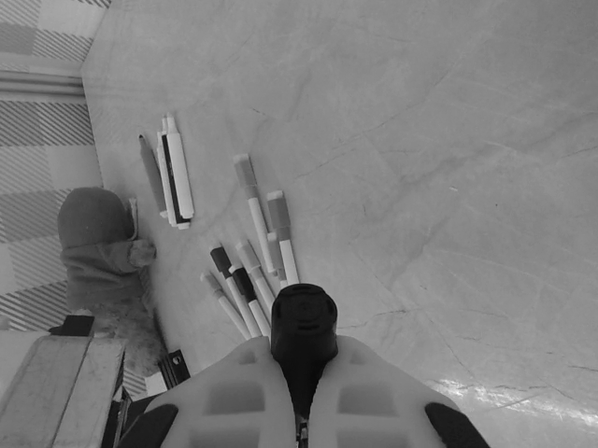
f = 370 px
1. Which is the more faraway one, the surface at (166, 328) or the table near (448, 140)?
the surface at (166, 328)
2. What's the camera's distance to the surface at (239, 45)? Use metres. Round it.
about 0.32 metres
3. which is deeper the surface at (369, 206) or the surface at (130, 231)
the surface at (130, 231)
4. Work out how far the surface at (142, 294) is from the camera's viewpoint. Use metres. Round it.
about 0.58 metres
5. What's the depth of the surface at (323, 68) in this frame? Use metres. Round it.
about 0.25 metres
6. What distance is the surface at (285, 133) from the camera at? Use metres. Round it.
about 0.29 metres
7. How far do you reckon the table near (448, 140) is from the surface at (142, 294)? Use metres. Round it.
about 0.52 metres
